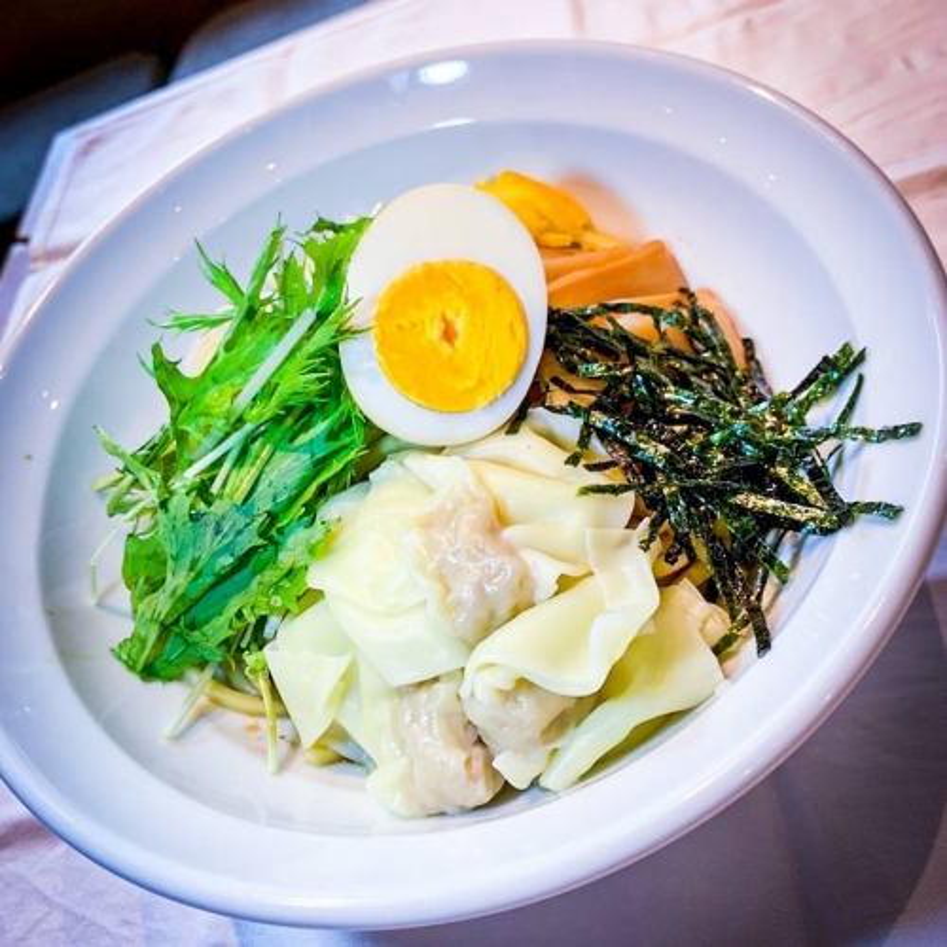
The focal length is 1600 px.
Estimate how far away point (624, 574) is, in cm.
30.6
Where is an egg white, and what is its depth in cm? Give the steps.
Position in the image: (425, 243)
Endpoints: (415, 442), (461, 184)
Span in pixels = sqrt((461 - 415)^2 + (442 - 184)^2) = 262 px
Real span ≈ 5.7 cm
Depth = focal length * real span / span in pixels = 1600 * 5.7 / 262 = 34.8 cm
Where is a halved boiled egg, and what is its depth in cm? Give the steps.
Position in the image: (444, 315)
Endpoints: (430, 444), (459, 184)
Span in pixels = sqrt((459 - 430)^2 + (444 - 184)^2) = 262 px
Real span ≈ 5.6 cm
Depth = focal length * real span / span in pixels = 1600 * 5.6 / 262 = 34.2 cm
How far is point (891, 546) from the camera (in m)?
0.269
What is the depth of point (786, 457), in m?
0.306
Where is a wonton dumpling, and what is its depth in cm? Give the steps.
Position in the image: (557, 656)
Endpoints: (491, 749), (639, 533)
Span in pixels = sqrt((639 - 491)^2 + (749 - 533)^2) = 262 px
Real span ≈ 4.9 cm
Depth = focal length * real span / span in pixels = 1600 * 4.9 / 262 = 29.9 cm
